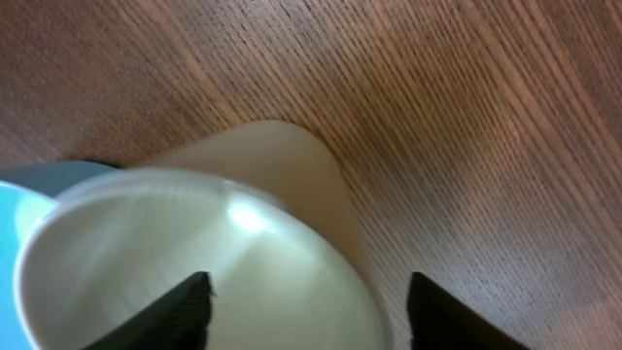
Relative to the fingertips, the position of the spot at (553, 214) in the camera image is higher.
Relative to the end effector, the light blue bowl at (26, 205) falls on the left.
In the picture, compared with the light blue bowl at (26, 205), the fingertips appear lower.
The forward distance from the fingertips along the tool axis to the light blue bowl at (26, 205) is 6 cm.
